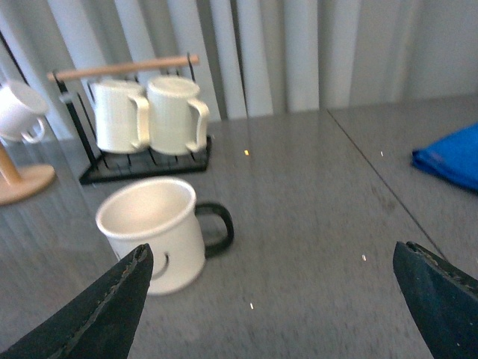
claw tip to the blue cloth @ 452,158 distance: 43.6 cm
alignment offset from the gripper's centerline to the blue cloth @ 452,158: right by 29.3 cm, then down by 11.0 cm
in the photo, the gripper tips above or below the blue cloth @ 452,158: below
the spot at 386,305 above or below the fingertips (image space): below
